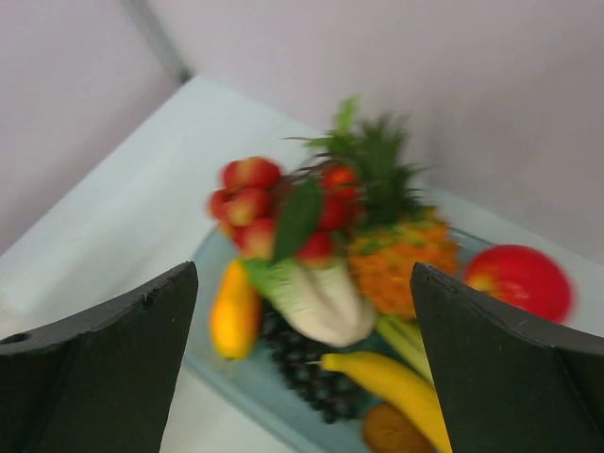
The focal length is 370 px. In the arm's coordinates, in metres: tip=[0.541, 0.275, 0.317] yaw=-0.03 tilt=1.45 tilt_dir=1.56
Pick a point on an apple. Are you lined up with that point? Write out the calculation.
Apple: pixel (520, 277)
Spot straight below the gripper: (362, 380)
Offset right in the image ≈ 0.133 m
Offset up in the image ≈ 0.049 m
Image right, in the arm's axes = (cos(yaw), sin(yaw)) = (cos(-0.03), sin(-0.03)) = (1.000, -0.030)
Image up, in the arm's axes = (-sin(yaw), cos(yaw)) = (0.030, 1.000)
Move = offset right · image right + offset up · image up = 0.133 · (1.000, -0.030) + 0.049 · (0.030, 1.000) = (0.134, 0.045) m
Goal = tip + move = (0.541, 0.275) + (0.134, 0.045) = (0.675, 0.320) m
Distance to move = √(0.134² + 0.045²) = 0.141 m
Lined up (within 0.02 m)? 0.141 ≥ 0.02, so no
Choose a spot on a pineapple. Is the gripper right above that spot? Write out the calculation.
Pineapple: pixel (400, 250)
Spot straight below the gripper: (362, 380)
Offset right in the image ≈ 0.049 m
Offset up in the image ≈ 0.082 m
Image right, in the arm's axes = (cos(yaw), sin(yaw)) = (cos(-0.03), sin(-0.03)) = (1.000, -0.030)
Image up, in the arm's axes = (-sin(yaw), cos(yaw)) = (0.030, 1.000)
Move = offset right · image right + offset up · image up = 0.049 · (1.000, -0.030) + 0.082 · (0.030, 1.000) = (0.051, 0.081) m
Goal = tip + move = (0.541, 0.275) + (0.051, 0.081) = (0.592, 0.356) m
Distance to move = √(0.051² + 0.081²) = 0.096 m
Lined up (within 0.02 m)? 0.096 ≥ 0.02, so no
